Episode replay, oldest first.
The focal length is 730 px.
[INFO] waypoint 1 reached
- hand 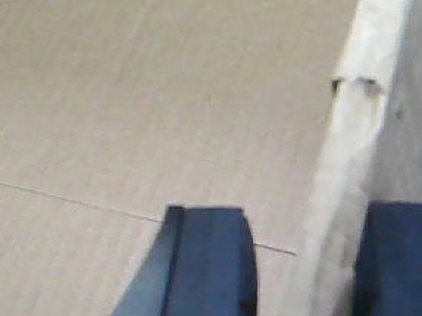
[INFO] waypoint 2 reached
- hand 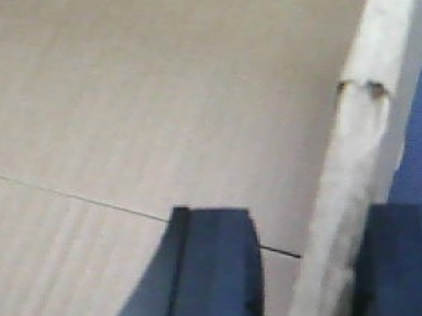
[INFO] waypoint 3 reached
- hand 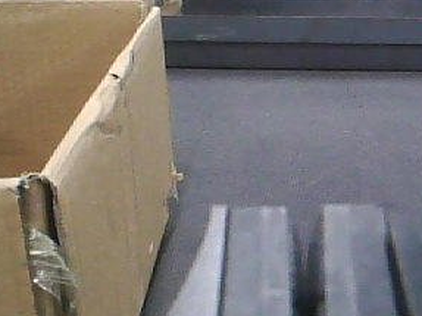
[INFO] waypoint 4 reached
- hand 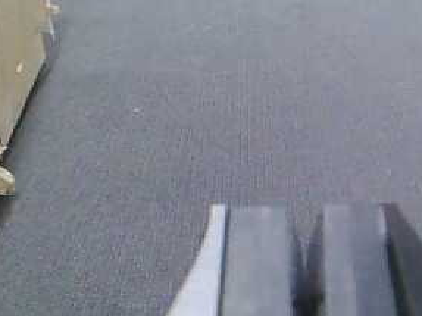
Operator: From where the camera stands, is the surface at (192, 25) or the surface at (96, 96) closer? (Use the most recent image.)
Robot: The surface at (96, 96)
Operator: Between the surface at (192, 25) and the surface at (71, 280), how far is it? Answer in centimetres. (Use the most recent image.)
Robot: 35.0 cm
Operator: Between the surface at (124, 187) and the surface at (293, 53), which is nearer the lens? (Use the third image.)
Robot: The surface at (124, 187)
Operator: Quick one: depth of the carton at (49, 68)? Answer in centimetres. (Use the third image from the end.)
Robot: 34.9 cm
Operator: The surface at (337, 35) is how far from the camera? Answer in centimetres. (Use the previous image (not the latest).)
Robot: 98.4 cm
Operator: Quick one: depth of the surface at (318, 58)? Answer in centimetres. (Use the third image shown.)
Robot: 100.9 cm
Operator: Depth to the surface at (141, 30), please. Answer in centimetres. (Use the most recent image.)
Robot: 65.3 cm
